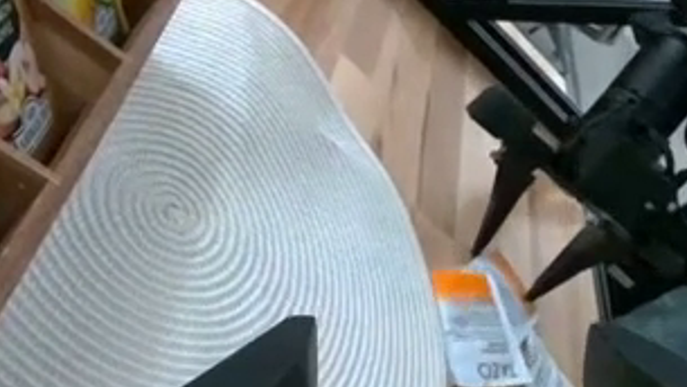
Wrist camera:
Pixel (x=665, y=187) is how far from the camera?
Roughly 45.0 cm.
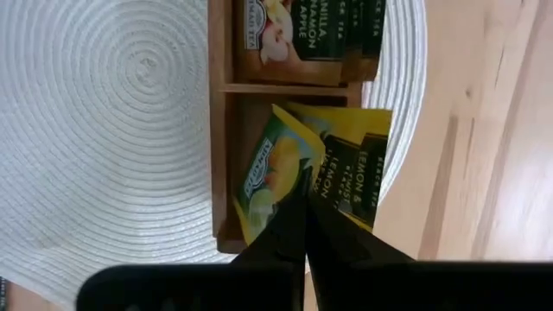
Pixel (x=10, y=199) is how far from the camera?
Roughly 19.1 cm.
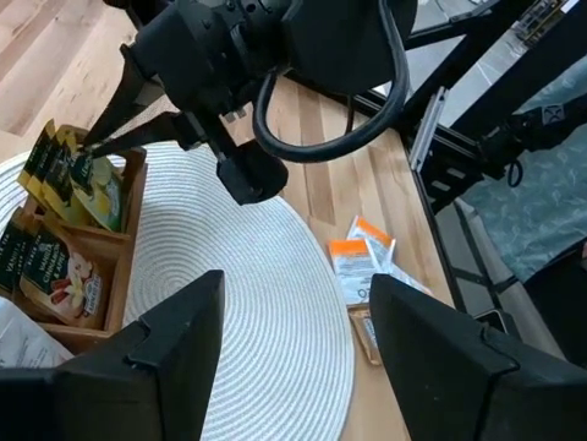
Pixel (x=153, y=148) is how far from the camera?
Roughly 42.5 cm.
